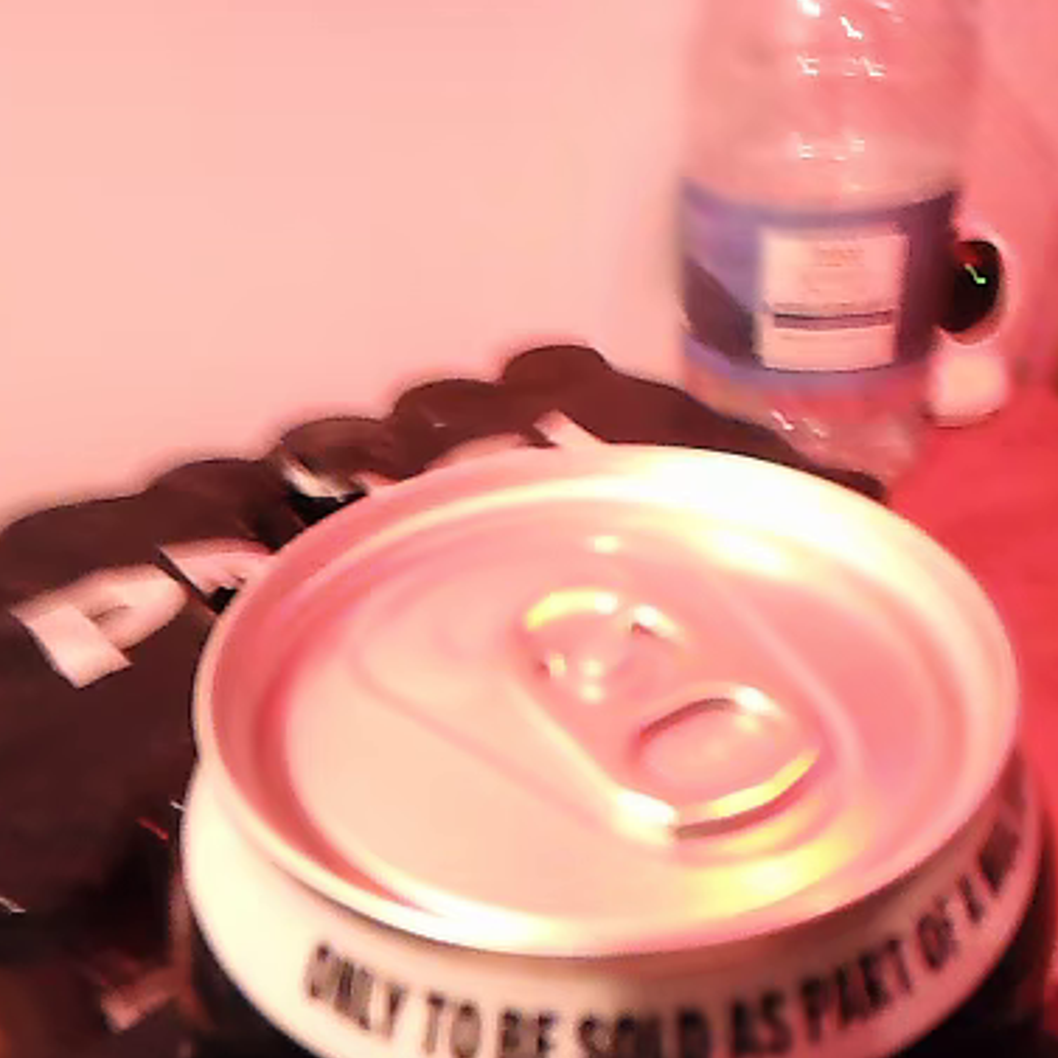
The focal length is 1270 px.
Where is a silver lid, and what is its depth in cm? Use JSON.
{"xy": [621, 700], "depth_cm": 8.1}
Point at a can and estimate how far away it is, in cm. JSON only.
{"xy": [615, 910], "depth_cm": 6.9}
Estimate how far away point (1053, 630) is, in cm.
64.4
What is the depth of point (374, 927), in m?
0.07
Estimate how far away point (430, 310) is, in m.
0.67
